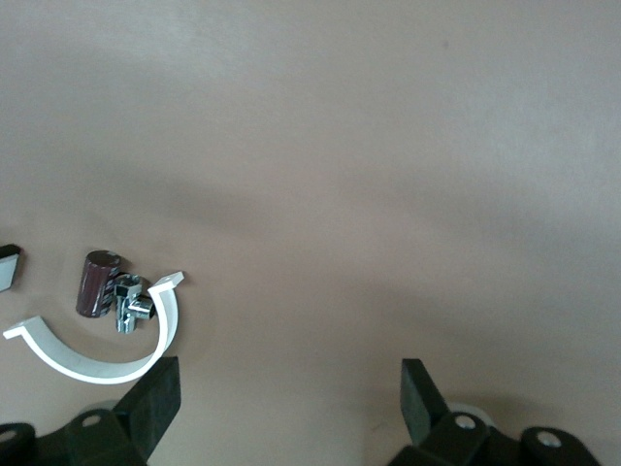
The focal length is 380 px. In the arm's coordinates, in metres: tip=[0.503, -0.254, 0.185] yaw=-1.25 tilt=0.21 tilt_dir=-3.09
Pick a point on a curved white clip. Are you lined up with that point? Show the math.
Curved white clip: at (108, 371)
Going straight down, the gripper lands at: (313, 244)
Error right in the image: about -0.224 m
Error up in the image: about -0.142 m
Image right, in the arm's axes = (cos(yaw), sin(yaw)) = (cos(-1.25), sin(-1.25)) = (0.315, -0.949)
Image up, in the arm's axes = (-sin(yaw), cos(yaw)) = (0.949, 0.315)
Move = error right * image right + error up * image up = -0.224 * (0.315, -0.949) + (-0.142) * (0.949, 0.315) = (-0.205, 0.168) m
Target = tip + move = (0.503, -0.254) + (-0.205, 0.168) = (0.298, -0.086) m
Distance to move = sqrt((-0.205)^2 + 0.168^2) = 0.265 m
Lined up (within 0.02 m)? 0.265 >= 0.02, so no
